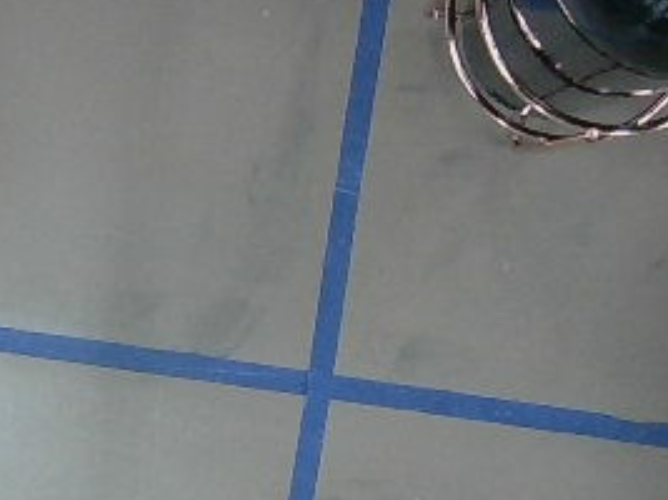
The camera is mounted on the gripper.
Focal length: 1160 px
depth of the spot at (479, 208):
45.5cm
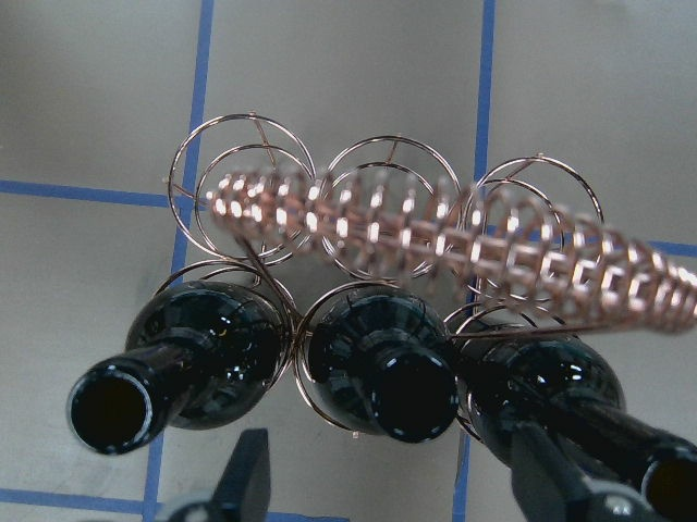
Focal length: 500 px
depth of the spot at (266, 365):
24.2cm
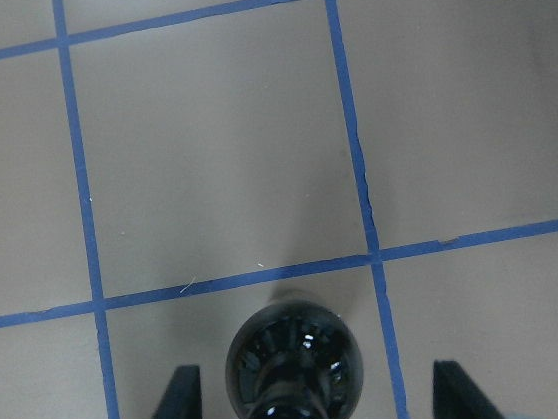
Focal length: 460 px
depth of the spot at (327, 56):
40.2cm
